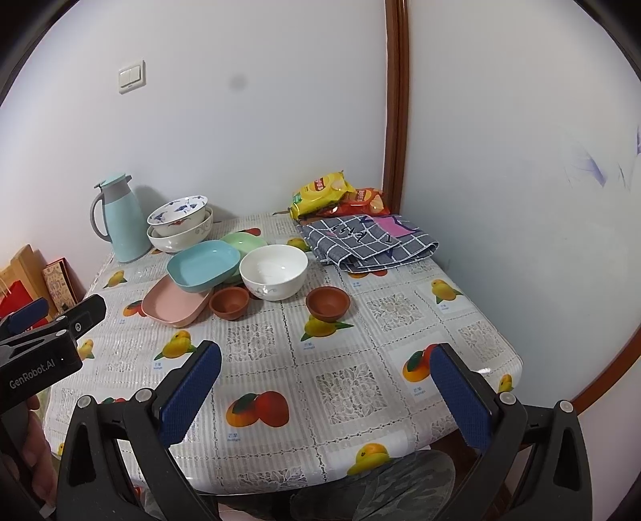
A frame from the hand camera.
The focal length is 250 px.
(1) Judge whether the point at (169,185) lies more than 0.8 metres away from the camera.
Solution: No
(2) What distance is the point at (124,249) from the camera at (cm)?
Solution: 51.4 centimetres
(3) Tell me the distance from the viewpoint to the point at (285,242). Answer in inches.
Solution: 23.0 inches
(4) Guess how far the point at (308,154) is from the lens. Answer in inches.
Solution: 27.3 inches
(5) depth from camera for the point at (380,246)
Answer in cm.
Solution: 52.2 centimetres
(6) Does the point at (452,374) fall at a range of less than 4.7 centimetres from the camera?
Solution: No
